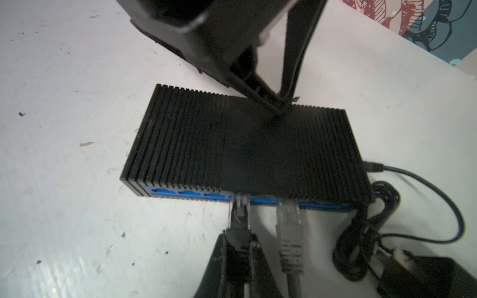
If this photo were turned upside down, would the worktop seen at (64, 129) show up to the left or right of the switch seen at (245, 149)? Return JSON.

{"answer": "right"}

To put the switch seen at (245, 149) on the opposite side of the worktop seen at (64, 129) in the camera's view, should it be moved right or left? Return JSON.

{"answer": "left"}

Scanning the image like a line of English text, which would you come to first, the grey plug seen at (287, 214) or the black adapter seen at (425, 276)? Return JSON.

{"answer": "the grey plug"}

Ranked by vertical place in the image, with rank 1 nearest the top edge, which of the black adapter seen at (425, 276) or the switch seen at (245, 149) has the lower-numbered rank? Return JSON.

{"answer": "the switch"}

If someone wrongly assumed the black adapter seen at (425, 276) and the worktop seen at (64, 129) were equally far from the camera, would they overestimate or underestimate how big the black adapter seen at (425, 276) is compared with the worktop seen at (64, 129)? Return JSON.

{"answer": "overestimate"}

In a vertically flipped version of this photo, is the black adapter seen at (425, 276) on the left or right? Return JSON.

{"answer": "right"}

